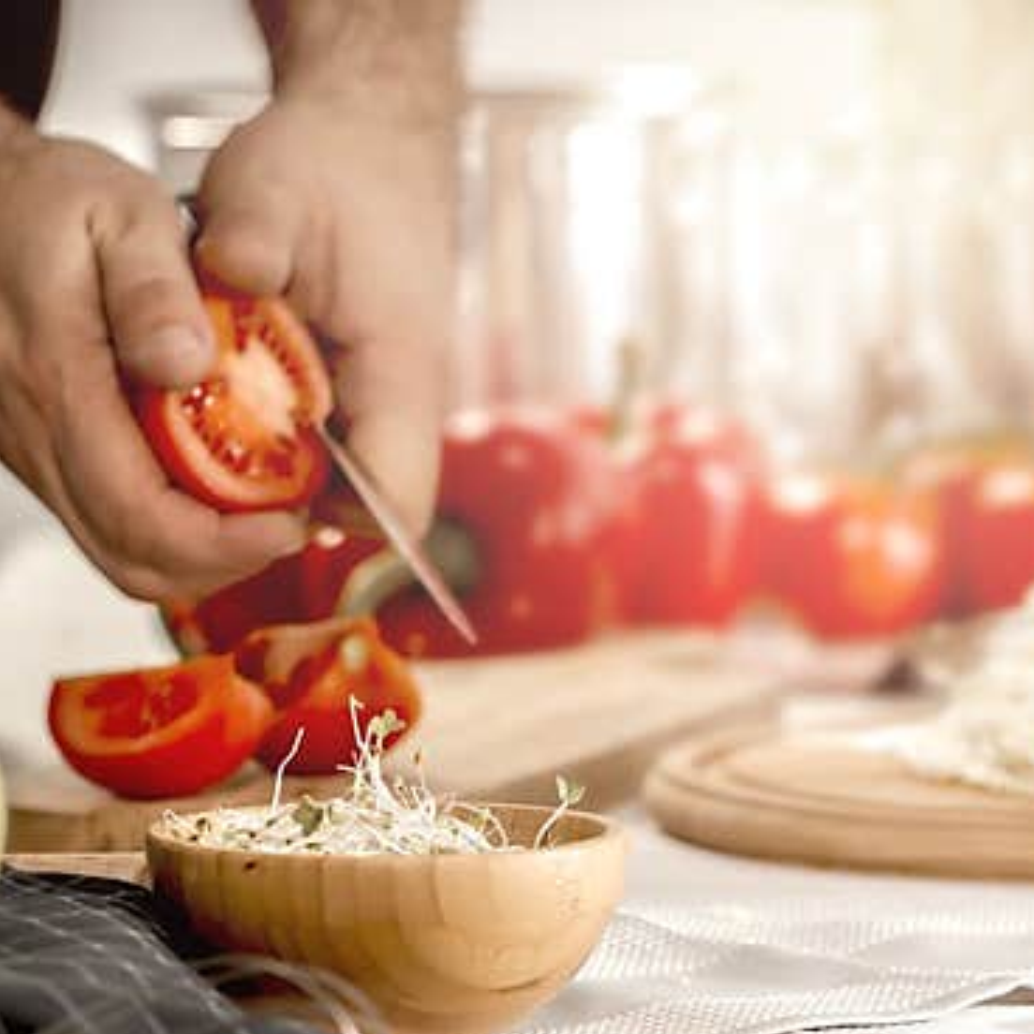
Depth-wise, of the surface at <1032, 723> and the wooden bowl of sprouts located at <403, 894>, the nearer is the wooden bowl of sprouts located at <403, 894>.
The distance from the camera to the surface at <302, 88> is 1.42 metres.
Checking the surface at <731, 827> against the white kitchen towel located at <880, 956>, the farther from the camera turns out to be the surface at <731, 827>.
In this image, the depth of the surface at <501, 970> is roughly 1.10 metres.
